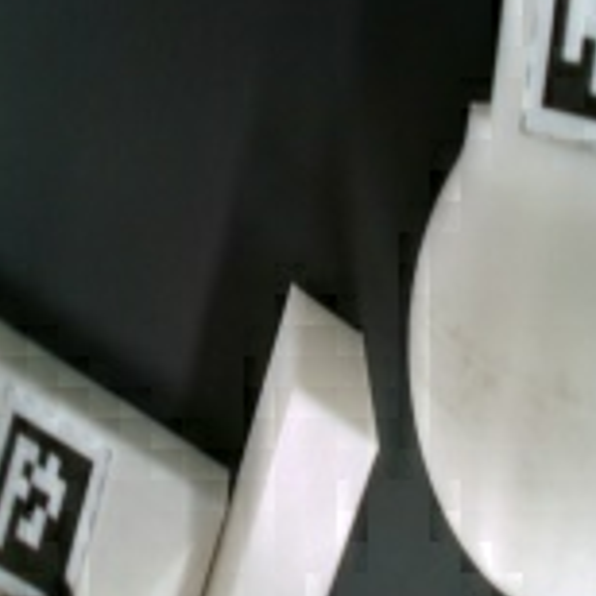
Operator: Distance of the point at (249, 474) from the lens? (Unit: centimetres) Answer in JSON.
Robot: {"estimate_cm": 15.4}
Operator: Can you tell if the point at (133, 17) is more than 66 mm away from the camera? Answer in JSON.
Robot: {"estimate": true}
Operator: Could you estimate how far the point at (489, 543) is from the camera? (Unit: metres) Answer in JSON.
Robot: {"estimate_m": 0.115}
